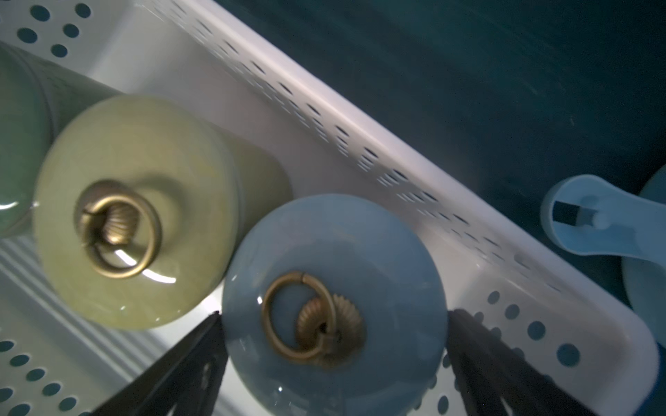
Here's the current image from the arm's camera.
### how far from the brass knob at [112, 207] are the gripper tips right now
[A] 4.1 cm
[B] 40.0 cm
[C] 8.7 cm
[D] 18.7 cm
[C] 8.7 cm

